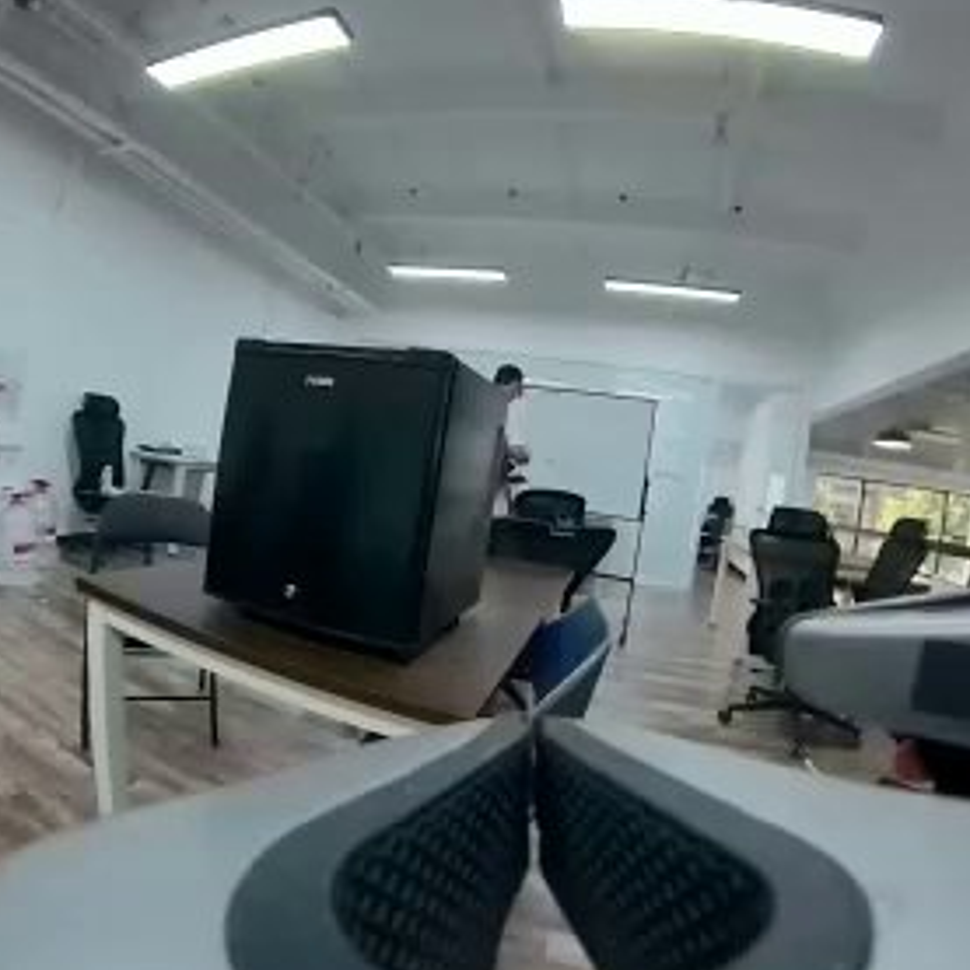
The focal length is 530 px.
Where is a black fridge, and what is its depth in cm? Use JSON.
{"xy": [358, 456], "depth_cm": 81.9}
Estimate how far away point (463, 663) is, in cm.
86.1
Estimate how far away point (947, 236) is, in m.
3.065
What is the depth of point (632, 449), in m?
3.970
